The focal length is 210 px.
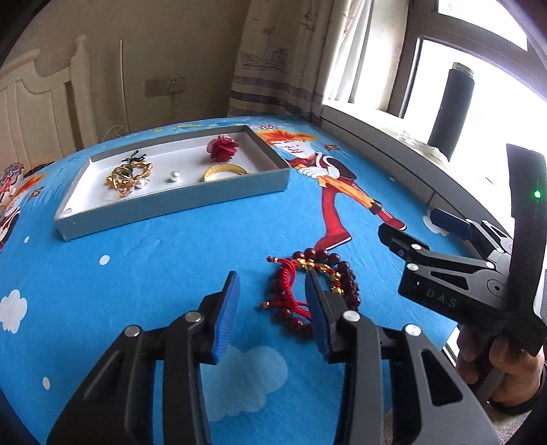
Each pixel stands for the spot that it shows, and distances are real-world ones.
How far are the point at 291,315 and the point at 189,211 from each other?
15.1 centimetres

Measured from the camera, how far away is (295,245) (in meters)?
0.20

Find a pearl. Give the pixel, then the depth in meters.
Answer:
(173, 175), 0.244 meters

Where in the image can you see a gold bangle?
[224, 169]

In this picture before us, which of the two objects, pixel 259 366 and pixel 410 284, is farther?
pixel 259 366

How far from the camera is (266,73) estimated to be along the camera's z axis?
57.1 cm

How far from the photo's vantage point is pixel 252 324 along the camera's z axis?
141 millimetres

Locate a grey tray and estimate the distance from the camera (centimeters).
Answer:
(178, 206), 20.8 centimeters

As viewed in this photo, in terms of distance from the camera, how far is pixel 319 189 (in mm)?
278

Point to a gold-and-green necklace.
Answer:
[127,173]

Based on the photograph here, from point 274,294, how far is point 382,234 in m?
0.10

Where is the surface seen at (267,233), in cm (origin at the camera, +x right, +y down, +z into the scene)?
(-0.5, 0.8, 20.8)

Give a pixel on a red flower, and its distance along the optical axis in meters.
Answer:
(223,147), 0.269 meters

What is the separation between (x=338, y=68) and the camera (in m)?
0.46

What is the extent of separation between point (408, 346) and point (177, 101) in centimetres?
103.8

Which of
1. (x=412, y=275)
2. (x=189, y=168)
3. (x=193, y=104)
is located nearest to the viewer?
(x=412, y=275)

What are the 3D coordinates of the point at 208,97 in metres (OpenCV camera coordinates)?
(-0.297, -0.589, 0.814)

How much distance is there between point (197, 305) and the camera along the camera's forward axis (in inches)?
5.73

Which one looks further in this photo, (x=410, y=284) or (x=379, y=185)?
(x=379, y=185)

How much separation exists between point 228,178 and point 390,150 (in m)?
0.31

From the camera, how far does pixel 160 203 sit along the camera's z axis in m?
0.19

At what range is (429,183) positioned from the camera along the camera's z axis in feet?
0.93
